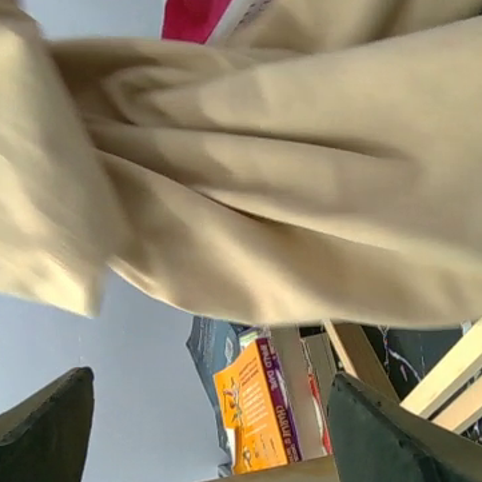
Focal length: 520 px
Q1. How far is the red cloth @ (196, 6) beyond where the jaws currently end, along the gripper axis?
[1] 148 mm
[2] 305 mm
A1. [2] 305 mm

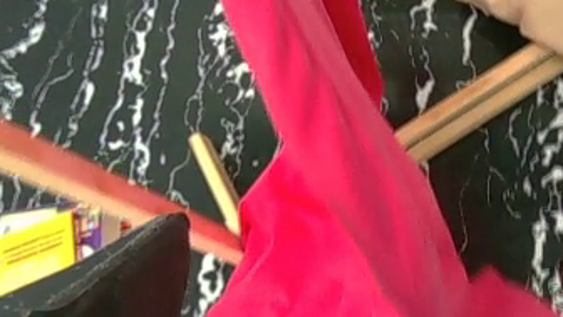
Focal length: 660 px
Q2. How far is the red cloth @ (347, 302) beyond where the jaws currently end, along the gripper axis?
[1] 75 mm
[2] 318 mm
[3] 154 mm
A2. [3] 154 mm

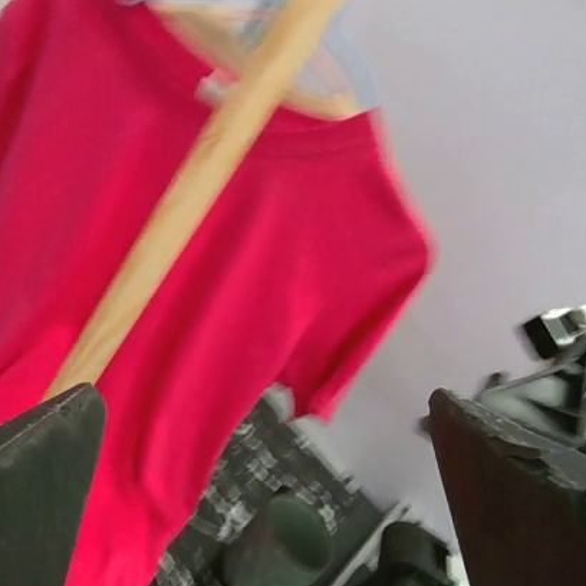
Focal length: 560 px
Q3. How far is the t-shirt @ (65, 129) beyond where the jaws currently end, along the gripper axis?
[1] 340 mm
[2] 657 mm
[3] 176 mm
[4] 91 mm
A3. [1] 340 mm

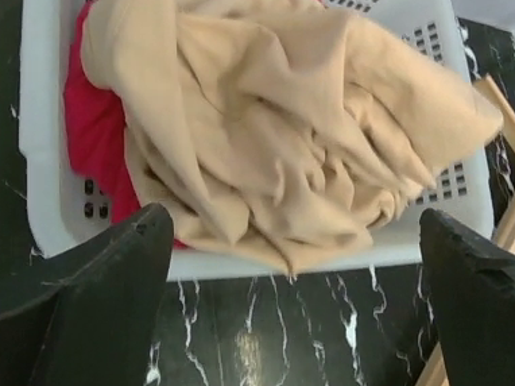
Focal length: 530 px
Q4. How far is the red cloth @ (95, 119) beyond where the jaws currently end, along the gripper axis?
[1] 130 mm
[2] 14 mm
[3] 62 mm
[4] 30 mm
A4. [1] 130 mm

